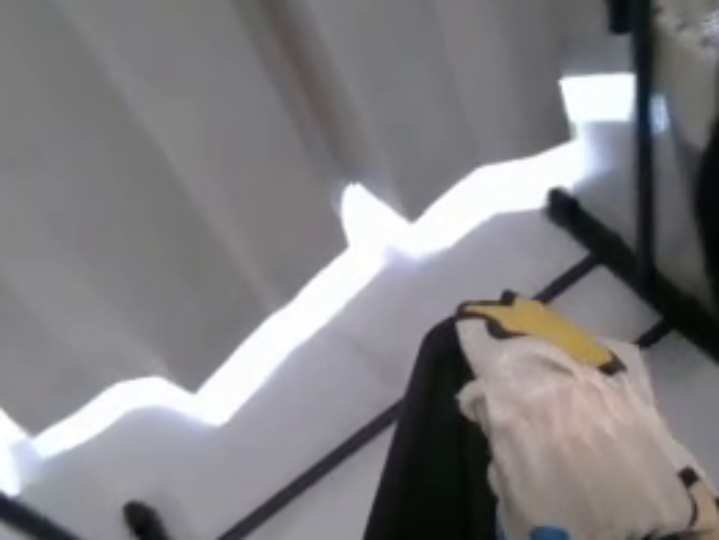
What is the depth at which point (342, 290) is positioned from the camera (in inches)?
51.88

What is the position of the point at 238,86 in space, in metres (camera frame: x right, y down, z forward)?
(-0.146, -0.220, 1.130)

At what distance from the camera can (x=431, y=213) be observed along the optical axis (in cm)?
136.4

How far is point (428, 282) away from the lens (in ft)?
4.25

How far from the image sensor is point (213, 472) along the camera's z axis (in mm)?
1197

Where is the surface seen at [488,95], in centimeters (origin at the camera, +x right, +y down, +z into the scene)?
(19.3, -25.7, 136.1)

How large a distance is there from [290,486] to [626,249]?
0.55m

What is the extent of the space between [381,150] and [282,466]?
0.47 meters

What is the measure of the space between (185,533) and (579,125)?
829 mm

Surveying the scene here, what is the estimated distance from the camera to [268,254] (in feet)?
4.36

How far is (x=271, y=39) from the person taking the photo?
112.1 centimetres

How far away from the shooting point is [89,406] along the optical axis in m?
1.30

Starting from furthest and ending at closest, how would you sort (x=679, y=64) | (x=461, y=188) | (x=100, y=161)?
(x=461, y=188)
(x=100, y=161)
(x=679, y=64)

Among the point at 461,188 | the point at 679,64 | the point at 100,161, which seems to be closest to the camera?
the point at 679,64

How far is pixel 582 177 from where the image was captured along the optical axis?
4.360ft

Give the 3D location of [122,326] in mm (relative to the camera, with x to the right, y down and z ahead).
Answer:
(-331, 82, 1281)

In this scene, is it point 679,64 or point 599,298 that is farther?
point 599,298

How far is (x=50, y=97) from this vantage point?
1.02m

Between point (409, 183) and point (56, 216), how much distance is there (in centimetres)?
52.0

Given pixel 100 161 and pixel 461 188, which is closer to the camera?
pixel 100 161

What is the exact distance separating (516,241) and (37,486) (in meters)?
0.75

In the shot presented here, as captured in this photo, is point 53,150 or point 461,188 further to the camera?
point 461,188

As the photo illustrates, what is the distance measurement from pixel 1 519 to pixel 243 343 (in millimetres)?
587
